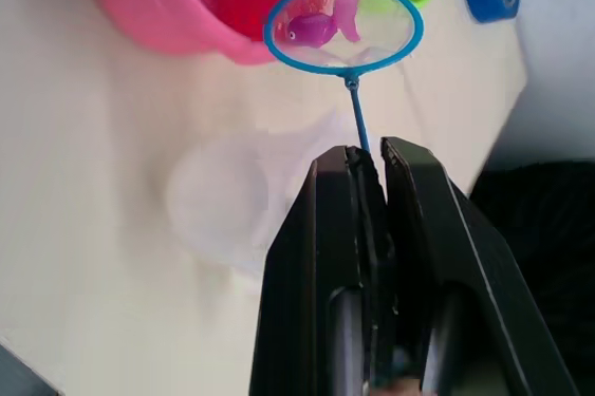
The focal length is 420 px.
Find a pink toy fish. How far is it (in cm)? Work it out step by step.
Pixel: (311, 31)
Opposite edges: (301, 45), (357, 10)
Size in pixels = √((357 − 301)² + (45 − 10)²) = 66 px
Actual size ≈ 3.2 cm
Distance = focal length × actual size ÷ size in pixels = 420 × 3.2 ÷ 66 = 20.4 cm
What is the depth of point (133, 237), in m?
0.23
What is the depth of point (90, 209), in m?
0.21
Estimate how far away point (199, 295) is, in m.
0.25
